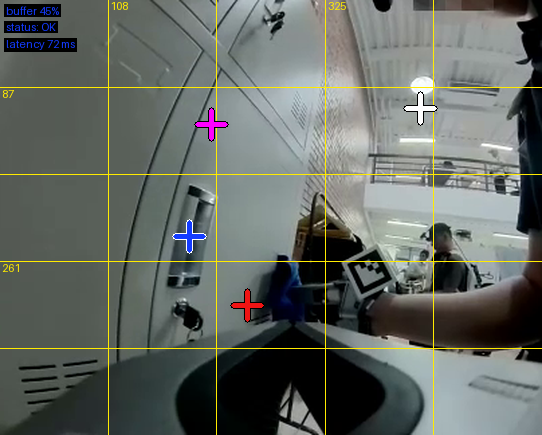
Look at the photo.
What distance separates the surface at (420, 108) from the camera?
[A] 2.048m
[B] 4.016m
B
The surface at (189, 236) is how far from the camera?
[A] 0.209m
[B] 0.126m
A
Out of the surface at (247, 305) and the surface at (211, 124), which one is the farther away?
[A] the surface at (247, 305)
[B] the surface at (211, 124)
A
